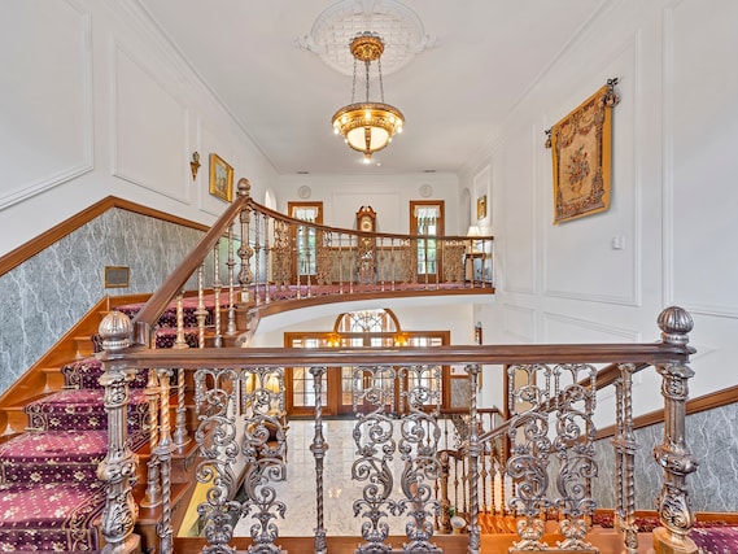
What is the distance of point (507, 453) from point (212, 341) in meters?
4.50

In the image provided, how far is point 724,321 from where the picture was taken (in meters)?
2.16

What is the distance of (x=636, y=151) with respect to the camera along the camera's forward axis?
9.16ft

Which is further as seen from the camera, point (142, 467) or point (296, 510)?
point (296, 510)

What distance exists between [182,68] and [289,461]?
5.55 meters

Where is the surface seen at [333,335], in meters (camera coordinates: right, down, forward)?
(-0.80, 1.32, 7.86)

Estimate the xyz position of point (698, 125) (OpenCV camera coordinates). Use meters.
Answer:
(2.11, -0.97, 2.28)

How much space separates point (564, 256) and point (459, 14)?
2.61 metres

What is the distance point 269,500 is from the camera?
135cm

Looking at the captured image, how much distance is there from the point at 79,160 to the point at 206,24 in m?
1.75

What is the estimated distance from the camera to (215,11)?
308cm

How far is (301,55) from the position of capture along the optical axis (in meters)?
3.71

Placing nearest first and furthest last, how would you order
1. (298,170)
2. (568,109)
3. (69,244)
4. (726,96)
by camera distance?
(726,96)
(69,244)
(568,109)
(298,170)

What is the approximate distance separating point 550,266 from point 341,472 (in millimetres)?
4126

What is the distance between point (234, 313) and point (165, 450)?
119cm

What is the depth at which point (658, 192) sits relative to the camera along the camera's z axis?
2.60 meters

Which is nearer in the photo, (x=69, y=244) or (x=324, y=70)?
(x=69, y=244)

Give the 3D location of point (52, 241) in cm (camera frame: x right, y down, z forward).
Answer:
(-217, -24, 236)

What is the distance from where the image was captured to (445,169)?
797 centimetres

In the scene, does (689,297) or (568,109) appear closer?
(689,297)

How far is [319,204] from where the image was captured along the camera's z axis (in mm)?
8348

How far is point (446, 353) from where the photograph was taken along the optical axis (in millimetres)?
1321

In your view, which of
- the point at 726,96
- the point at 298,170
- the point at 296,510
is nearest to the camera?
the point at 726,96
